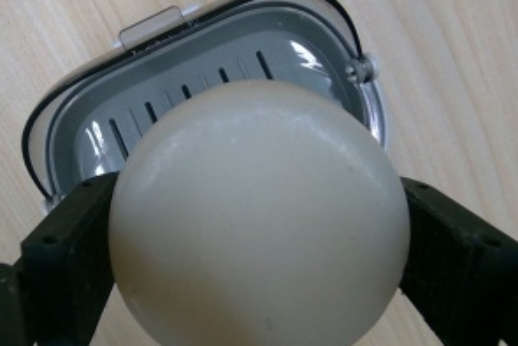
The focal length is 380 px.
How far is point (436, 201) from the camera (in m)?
0.082
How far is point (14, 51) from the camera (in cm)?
17.9
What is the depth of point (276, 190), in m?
0.073
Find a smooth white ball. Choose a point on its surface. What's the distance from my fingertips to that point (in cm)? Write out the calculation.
Where the fingertips would meet: pixel (245, 195), depth: about 11.2 cm
Smooth white ball: pixel (260, 222), depth: about 7.4 cm
Ahead = object depth - fingertip depth = 7.4 - 11.2 = -3.8 cm
Right of the fingertips: about 0.0 cm
Down from the fingertips: about 0.3 cm
Straight-line distance = sqrt(ahead^2 + right^2 + down^2) = sqrt((-3.8)^2 + 0.0^2 + 0.3^2) = 3.8 cm
